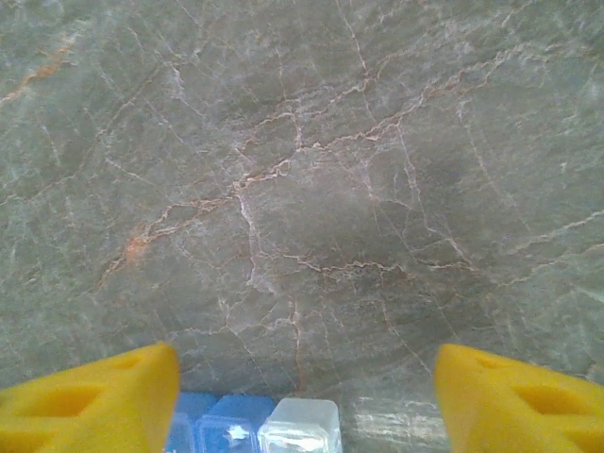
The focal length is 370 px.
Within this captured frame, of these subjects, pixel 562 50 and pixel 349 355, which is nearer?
pixel 562 50

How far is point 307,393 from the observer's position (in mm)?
159

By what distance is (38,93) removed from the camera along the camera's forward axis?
0.606 ft

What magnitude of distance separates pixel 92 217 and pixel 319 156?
0.394 feet

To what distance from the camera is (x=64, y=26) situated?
0.176 metres

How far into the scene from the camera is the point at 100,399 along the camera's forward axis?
0.212ft

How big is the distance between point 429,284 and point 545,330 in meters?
0.042

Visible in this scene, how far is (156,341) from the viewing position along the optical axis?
17.9cm

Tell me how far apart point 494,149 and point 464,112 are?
0.055 ft

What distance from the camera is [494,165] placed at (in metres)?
0.129

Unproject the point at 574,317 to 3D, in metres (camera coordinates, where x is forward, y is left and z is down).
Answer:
(0.127, -0.093, 0.033)

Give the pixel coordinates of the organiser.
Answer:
(255, 430)

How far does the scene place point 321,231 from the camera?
150 mm

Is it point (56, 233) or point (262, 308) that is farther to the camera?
point (56, 233)

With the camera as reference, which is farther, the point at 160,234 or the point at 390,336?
the point at 160,234

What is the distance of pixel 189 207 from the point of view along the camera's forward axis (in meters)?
0.166

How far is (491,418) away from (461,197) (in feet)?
0.271

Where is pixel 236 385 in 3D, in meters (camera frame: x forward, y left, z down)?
(0.169, 0.032, 0.075)
